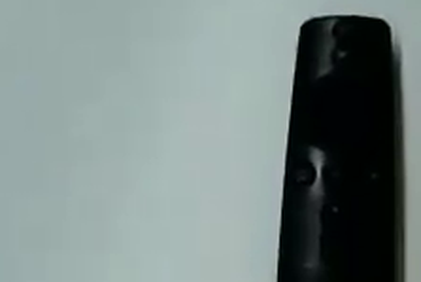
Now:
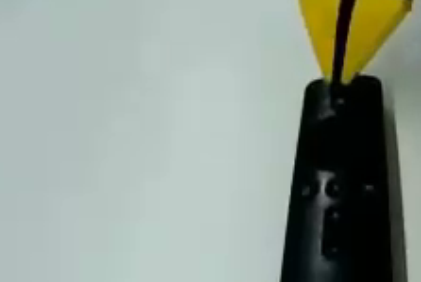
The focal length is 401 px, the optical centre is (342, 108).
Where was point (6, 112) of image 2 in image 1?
[117, 45]
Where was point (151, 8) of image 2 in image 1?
out of view
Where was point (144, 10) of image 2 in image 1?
out of view
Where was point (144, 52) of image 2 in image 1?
out of view
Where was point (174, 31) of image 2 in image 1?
out of view
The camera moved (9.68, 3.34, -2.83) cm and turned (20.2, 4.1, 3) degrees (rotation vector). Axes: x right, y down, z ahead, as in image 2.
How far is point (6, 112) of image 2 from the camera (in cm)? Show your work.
Match in image 1: (117, 45)
Lens distortion: too large to triangulate
Estimated depth ≈ 19.5 cm
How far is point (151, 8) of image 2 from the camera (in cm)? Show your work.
Match in image 1: out of view, so can't triangulate
Estimated depth ≈ 27.9 cm
